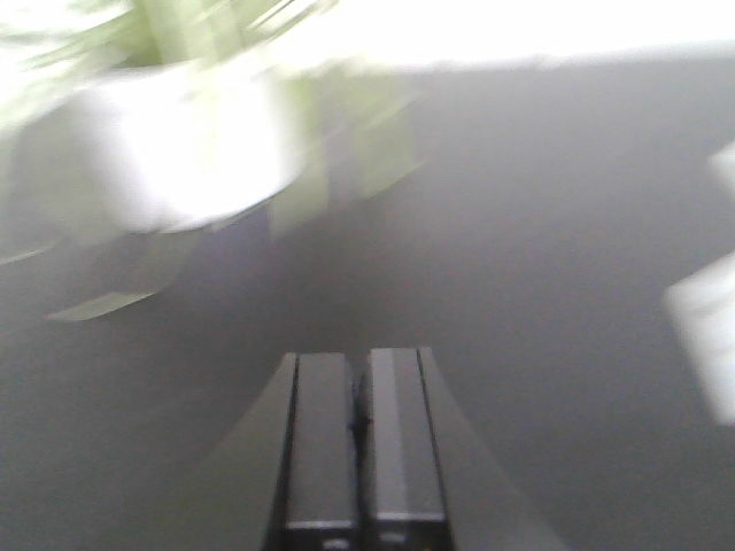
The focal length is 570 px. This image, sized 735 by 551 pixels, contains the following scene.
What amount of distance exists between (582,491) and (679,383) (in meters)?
0.090

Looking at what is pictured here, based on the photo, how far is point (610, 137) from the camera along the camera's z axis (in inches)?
22.56

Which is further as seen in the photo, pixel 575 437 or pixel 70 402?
pixel 70 402

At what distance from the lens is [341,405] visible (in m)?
0.099

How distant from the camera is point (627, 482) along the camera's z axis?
255 millimetres

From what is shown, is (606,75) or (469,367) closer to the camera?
(469,367)

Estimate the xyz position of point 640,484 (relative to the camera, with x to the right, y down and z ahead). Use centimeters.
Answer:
(12.7, 10.3, 25.3)

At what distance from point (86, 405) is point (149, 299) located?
99 mm

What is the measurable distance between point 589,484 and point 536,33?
67.1 centimetres

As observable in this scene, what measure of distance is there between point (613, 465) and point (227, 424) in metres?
0.191

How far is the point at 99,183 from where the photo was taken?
1.516 feet

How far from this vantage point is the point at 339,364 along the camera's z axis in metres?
0.109

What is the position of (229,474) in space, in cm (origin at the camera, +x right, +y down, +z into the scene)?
(-1.7, 3.1, 7.9)

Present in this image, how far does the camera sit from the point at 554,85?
0.716m

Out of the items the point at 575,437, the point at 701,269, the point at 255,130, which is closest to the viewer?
the point at 575,437

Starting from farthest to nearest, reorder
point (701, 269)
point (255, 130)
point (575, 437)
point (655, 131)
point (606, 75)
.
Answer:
point (606, 75)
point (655, 131)
point (255, 130)
point (701, 269)
point (575, 437)

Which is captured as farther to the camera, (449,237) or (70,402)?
(449,237)

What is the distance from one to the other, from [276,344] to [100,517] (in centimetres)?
13.0

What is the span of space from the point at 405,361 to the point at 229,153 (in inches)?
14.77

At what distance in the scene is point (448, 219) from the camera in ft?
1.525

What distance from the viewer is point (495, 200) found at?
1.588 ft

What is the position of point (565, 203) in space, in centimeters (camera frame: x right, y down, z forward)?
(17.3, -4.0, 46.7)

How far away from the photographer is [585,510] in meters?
0.247
